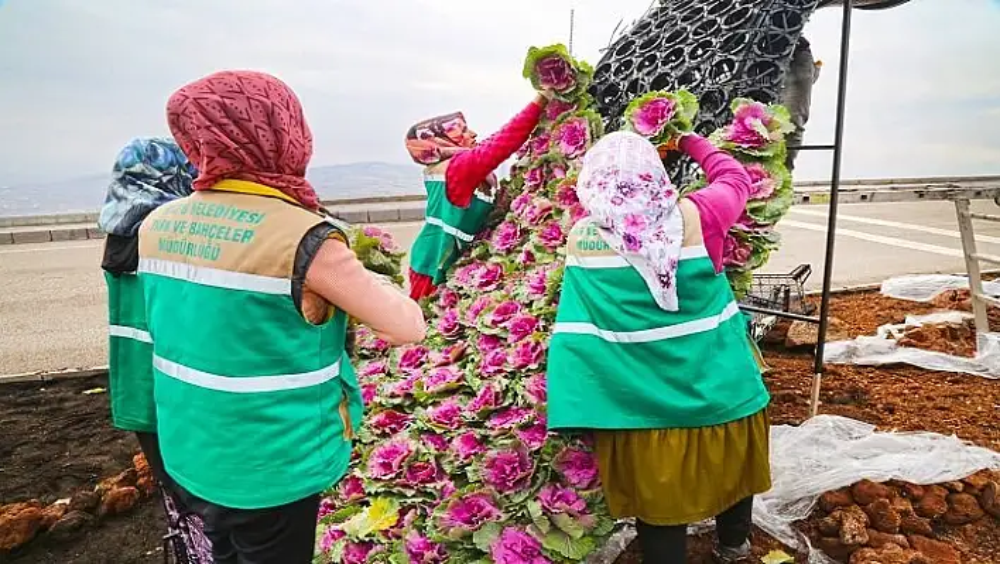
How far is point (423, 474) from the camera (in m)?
2.232
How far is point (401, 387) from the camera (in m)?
2.580
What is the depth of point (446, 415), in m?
2.322
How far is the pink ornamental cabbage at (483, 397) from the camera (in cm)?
227.3
